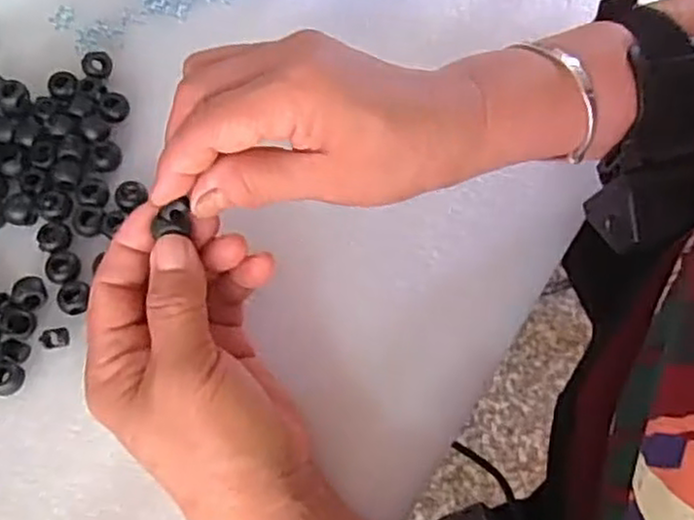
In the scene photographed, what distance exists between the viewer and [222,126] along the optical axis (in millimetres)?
260

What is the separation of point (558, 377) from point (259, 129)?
0.661m

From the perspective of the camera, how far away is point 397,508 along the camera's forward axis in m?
0.321

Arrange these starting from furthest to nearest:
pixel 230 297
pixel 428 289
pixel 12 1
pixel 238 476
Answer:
1. pixel 12 1
2. pixel 428 289
3. pixel 230 297
4. pixel 238 476

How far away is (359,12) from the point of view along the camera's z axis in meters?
0.407

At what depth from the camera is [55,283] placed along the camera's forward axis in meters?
0.342

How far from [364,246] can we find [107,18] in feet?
0.650

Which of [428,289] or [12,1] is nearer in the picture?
[428,289]

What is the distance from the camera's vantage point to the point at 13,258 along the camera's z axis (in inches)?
13.65

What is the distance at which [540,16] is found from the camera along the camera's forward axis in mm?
405

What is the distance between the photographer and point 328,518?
286mm

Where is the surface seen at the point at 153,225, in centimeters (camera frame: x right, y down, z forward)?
(-7.8, -1.5, 29.0)

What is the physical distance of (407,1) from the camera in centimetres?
41.0

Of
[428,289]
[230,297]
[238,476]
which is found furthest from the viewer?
[428,289]

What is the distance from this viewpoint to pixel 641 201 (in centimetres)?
30.7

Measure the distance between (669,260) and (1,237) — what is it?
31.0 cm

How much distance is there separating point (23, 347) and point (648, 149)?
29.5 cm

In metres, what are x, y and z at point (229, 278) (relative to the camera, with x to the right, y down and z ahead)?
(-0.050, 0.007, 0.308)

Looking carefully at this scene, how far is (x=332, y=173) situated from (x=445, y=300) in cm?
10.8

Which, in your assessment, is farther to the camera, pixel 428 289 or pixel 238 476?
pixel 428 289

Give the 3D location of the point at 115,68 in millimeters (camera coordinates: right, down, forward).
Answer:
(-127, -105, 386)

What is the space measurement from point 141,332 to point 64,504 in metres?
0.087
